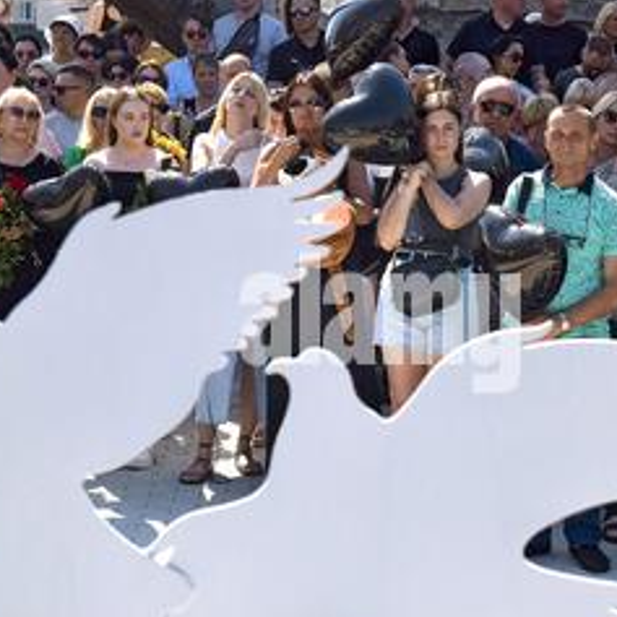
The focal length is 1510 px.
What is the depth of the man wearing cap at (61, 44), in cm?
952.3
